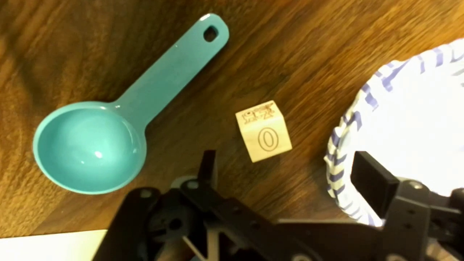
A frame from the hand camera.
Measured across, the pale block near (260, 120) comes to 3.1 centimeters.
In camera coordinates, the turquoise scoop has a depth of 17.8 centimeters.
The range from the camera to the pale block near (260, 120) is 18.5 centimeters.
